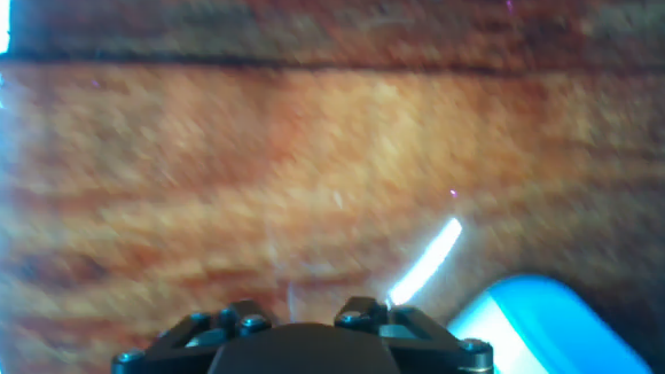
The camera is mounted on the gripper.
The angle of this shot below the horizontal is 79°.
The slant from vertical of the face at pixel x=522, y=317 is 68°.
